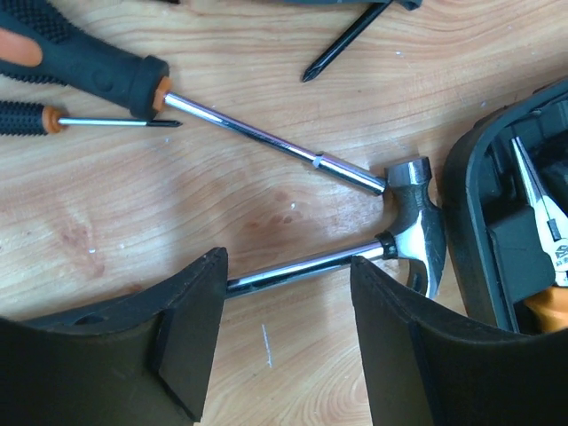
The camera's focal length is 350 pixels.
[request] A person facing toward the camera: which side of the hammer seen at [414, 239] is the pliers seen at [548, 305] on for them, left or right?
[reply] Left
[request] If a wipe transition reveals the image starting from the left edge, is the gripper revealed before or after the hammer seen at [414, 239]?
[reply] Before
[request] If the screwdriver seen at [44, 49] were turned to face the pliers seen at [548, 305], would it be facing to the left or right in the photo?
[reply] Right
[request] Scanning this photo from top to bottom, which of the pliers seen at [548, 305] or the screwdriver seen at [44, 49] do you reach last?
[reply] The pliers
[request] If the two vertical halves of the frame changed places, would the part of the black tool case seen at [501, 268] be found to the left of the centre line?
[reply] Yes
